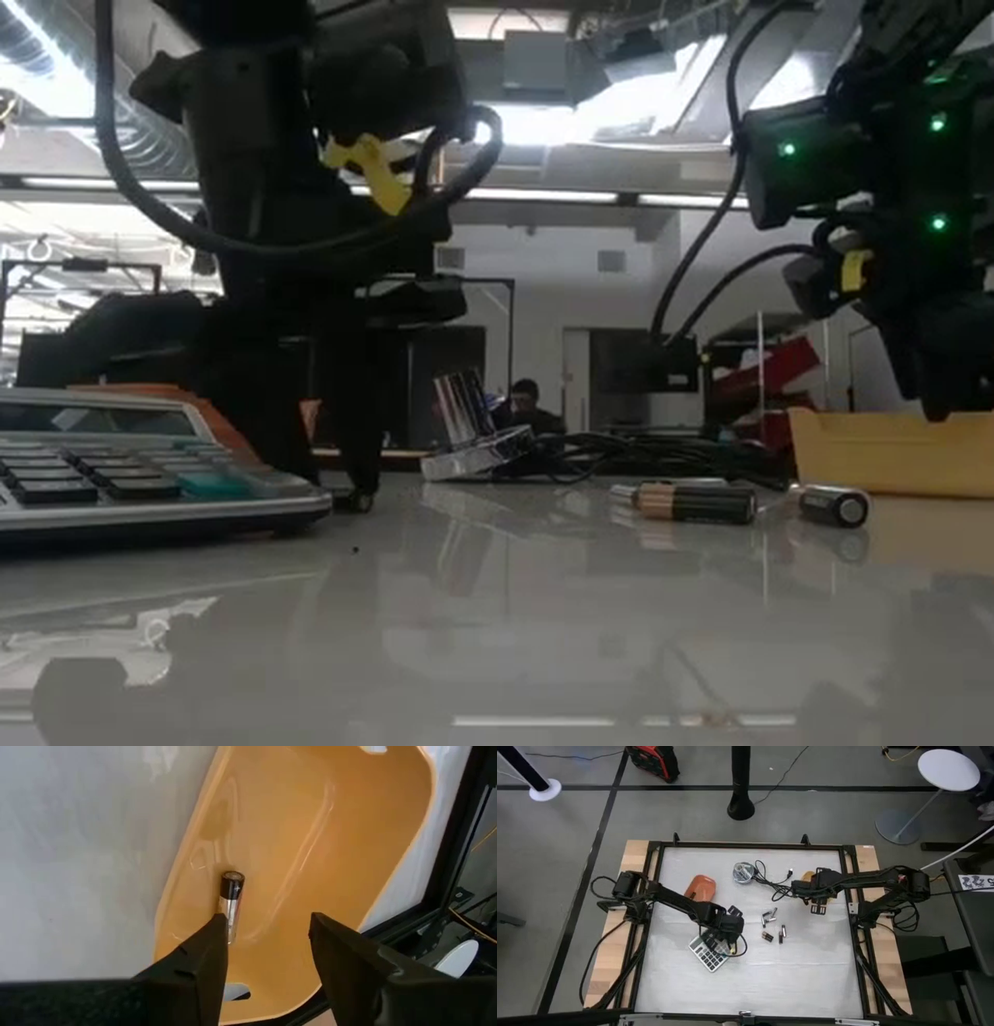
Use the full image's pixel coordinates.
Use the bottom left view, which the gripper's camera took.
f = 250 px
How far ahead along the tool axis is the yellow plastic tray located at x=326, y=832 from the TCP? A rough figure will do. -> The yellow plastic tray located at x=326, y=832 is 8 centimetres ahead.
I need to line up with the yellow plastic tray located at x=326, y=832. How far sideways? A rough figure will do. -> Just about 4 centimetres to the right.
